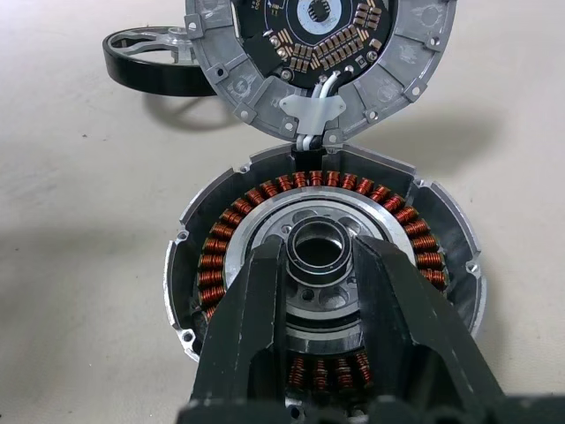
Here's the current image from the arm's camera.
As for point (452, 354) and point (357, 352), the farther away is point (357, 352).
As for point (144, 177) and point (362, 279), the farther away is point (144, 177).
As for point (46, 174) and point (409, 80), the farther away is point (46, 174).
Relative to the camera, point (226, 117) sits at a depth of 18.6 centimeters.
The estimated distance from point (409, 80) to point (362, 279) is 7.3 centimeters.
